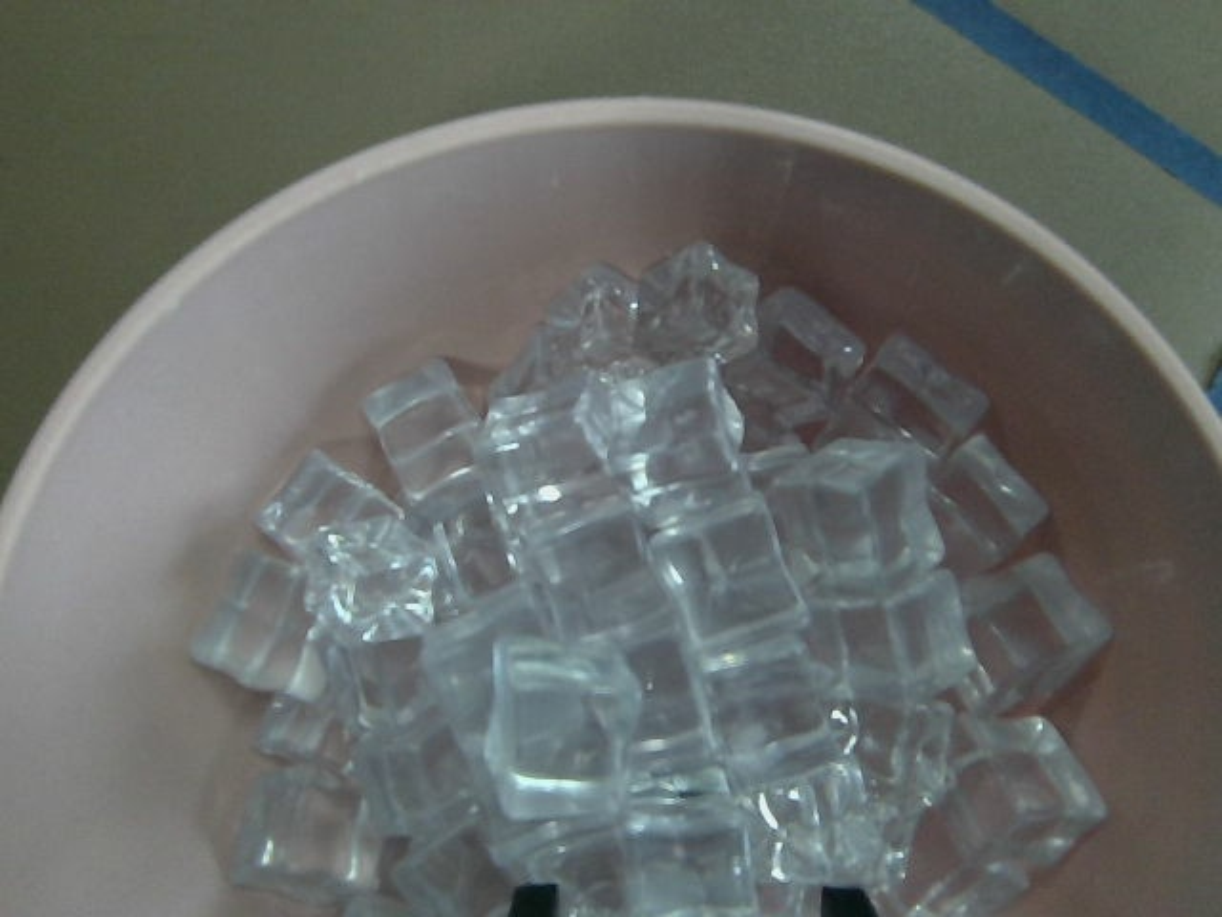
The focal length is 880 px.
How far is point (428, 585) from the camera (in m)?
0.170
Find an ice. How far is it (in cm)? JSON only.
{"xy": [1033, 629], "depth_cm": 16.9}
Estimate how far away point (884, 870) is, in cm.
17.4
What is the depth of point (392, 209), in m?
0.131
